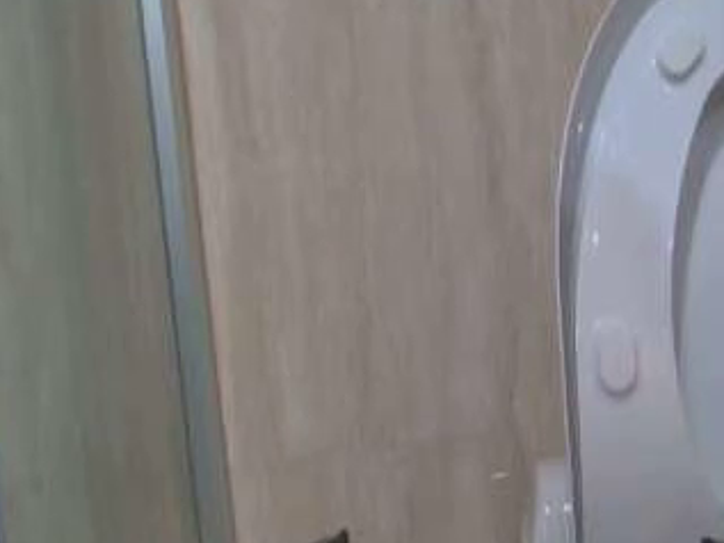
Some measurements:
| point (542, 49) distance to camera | 87.4 centimeters |
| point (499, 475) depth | 90.4 centimeters |
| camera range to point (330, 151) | 92.2 centimeters |
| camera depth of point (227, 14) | 93.4 centimeters |
